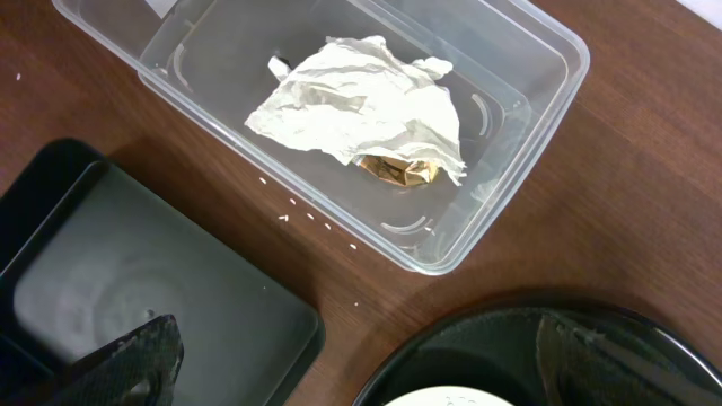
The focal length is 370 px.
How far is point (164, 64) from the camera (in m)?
0.34
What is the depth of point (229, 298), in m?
0.32
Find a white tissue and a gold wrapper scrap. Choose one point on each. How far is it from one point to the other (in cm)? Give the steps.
White tissue: pixel (357, 105), depth ≈ 29.2 cm
Gold wrapper scrap: pixel (404, 174), depth ≈ 29.9 cm
Offset in the image plane ≈ 6.7 cm
Depth offset = 29.9 - 29.2 = 0.7 cm
Total distance = sqrt(offset in the image plane^2 + depth offset^2) = sqrt(6.7^2 + 0.7^2) = 6.7 cm
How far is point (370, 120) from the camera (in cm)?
28.9
